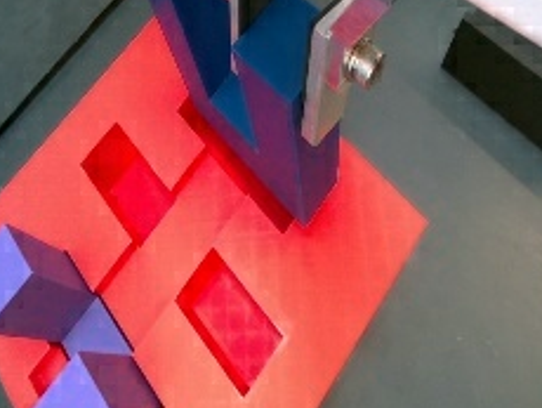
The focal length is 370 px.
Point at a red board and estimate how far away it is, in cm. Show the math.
Location: (173, 244)
Endpoints: (52, 134), (333, 379)
Size in pixels = sqrt((333 - 52)**2 + (379 - 134)**2) = 373 px
Real size ~ 23.1 cm
Depth = focal length * real size / size in pixels = 370 * 23.1 / 373 = 22.9 cm
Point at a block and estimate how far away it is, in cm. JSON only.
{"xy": [17, 284], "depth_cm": 18.3}
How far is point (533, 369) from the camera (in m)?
0.24
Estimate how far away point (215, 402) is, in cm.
20.9
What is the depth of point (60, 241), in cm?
24.7
